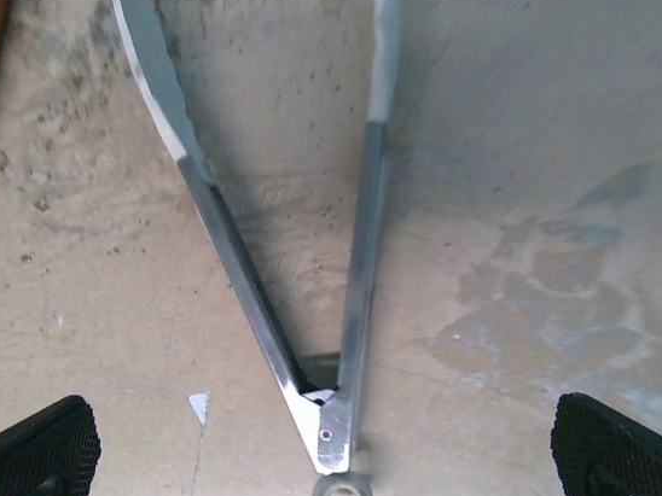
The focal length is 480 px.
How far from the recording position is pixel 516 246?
200 mm

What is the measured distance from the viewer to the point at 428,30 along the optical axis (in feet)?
0.688

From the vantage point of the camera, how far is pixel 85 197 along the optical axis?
0.216 meters

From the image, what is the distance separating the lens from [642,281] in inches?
7.70

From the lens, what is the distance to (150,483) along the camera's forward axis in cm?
20.4

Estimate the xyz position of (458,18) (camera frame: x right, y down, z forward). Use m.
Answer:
(0.055, -0.100, 0.209)

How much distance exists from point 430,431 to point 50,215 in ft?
0.647

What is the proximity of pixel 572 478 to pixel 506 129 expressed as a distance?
0.497 ft

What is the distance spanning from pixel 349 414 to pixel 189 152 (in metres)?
0.123

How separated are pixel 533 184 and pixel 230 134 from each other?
0.437ft

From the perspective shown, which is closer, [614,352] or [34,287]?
[614,352]

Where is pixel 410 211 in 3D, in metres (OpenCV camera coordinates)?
(0.034, -0.015, 0.205)

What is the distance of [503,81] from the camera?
0.206 m

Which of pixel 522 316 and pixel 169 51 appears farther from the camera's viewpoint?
pixel 169 51

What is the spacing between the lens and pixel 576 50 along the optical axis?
20.4 centimetres

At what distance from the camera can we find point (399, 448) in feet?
0.648

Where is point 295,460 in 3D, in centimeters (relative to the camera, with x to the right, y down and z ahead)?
(-1.5, 9.1, 20.0)

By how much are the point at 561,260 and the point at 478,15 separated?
111mm

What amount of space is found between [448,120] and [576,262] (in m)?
0.080

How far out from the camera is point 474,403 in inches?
7.74
